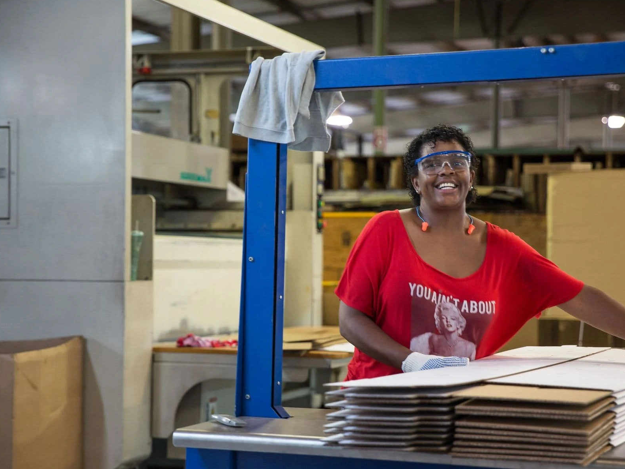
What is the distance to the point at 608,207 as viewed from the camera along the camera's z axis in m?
3.50

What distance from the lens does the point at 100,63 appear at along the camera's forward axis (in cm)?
385

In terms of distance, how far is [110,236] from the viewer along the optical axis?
381 centimetres

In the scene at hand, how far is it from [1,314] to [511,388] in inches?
116

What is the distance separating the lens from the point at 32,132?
3.94 metres

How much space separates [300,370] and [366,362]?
5.86 feet

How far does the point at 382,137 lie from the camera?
945 centimetres

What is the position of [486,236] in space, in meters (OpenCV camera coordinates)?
(0.56, 0.01, 2.57)

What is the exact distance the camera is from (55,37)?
155 inches

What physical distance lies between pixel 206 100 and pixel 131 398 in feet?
7.27

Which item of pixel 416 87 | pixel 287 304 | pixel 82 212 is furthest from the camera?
pixel 287 304

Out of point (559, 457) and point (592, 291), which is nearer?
point (559, 457)

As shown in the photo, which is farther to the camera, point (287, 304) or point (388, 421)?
point (287, 304)

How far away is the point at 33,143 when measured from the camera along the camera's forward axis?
155 inches

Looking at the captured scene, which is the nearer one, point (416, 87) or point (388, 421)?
point (388, 421)

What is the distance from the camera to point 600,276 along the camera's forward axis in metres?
3.52

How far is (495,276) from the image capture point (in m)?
2.49

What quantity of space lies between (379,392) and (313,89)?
35.7 inches

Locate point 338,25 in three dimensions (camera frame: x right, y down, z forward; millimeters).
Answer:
(421, -3346, 12912)

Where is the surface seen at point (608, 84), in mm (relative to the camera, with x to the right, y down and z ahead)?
(5848, -2966, 15761)

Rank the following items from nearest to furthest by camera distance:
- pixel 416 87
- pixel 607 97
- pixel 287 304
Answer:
pixel 416 87 → pixel 287 304 → pixel 607 97

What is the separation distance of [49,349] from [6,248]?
0.67 metres

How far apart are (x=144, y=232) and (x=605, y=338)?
2.26 metres
